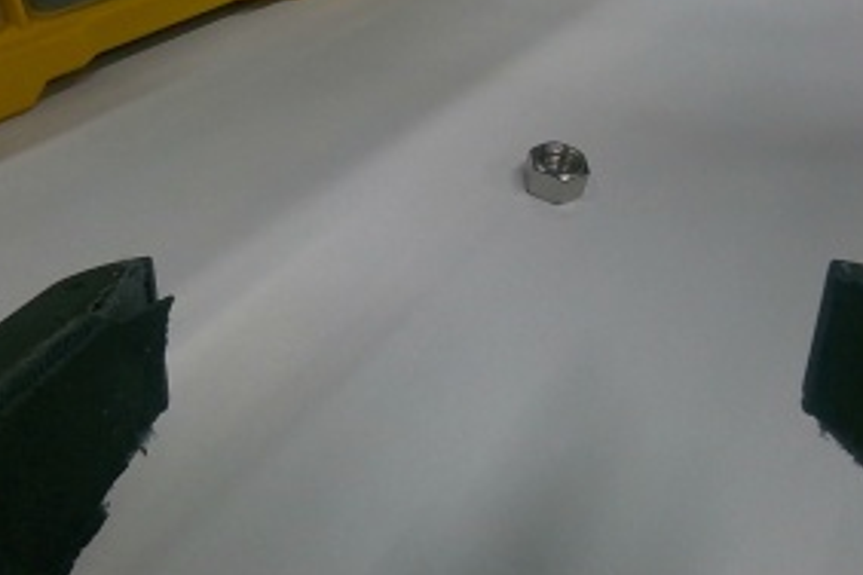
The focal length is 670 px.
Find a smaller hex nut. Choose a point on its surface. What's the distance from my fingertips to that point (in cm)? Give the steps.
Where the fingertips would meet: pixel (482, 283), depth ≈ 11.4 cm
Smaller hex nut: pixel (555, 166), depth ≈ 24.5 cm
Ahead = object depth − fingertip depth = 24.5 − 11.4 = 13.1 cm
Right of the fingertips ≈ 3.8 cm
Down from the fingertips ≈ -3.4 cm
Distance = √(ahead² + right² + down²) = √(13.1² + 3.8² + (-3.4)²) = 14.1 cm
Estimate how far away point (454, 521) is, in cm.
15.9
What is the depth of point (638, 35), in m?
0.348
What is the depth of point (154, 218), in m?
0.218
